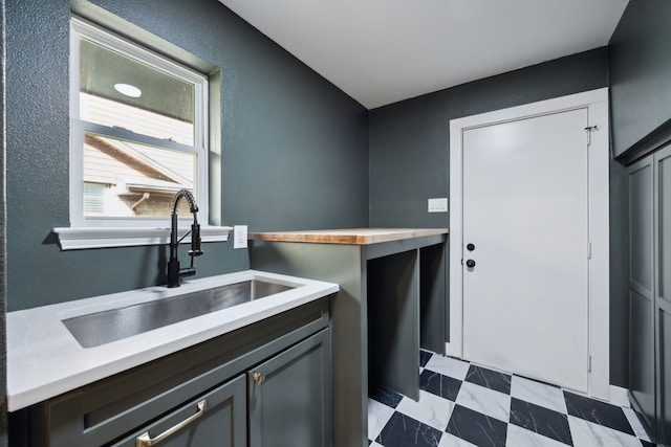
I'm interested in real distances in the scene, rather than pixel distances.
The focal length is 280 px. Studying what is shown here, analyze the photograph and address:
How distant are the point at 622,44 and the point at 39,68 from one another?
2674 millimetres

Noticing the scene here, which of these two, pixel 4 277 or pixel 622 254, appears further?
pixel 622 254

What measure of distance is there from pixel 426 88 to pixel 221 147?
177 centimetres

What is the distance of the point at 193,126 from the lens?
1533mm

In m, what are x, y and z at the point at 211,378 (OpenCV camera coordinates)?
(-0.35, 0.44, 0.79)

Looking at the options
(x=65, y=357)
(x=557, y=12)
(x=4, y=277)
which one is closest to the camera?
(x=4, y=277)

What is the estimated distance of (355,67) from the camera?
6.70ft

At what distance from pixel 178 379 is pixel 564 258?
7.49ft

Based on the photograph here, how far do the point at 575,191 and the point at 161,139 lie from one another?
2.50 meters

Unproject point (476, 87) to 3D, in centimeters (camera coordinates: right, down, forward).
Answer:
(112, -108, 219)

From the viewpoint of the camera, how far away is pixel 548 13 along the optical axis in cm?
149

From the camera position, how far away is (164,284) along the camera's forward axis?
1265mm

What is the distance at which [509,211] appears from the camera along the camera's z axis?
205 cm

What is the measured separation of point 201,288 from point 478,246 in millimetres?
1969

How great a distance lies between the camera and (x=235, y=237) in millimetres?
1547

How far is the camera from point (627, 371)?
5.52 ft

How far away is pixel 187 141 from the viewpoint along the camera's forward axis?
59.3 inches

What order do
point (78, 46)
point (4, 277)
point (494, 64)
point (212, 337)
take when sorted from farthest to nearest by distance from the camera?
point (494, 64), point (78, 46), point (212, 337), point (4, 277)

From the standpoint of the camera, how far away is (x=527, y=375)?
6.52 feet

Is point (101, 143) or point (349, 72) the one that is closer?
point (101, 143)

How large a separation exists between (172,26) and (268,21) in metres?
0.54

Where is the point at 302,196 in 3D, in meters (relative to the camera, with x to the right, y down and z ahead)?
(-0.24, -0.20, 2.02)

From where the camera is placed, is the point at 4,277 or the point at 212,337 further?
the point at 212,337
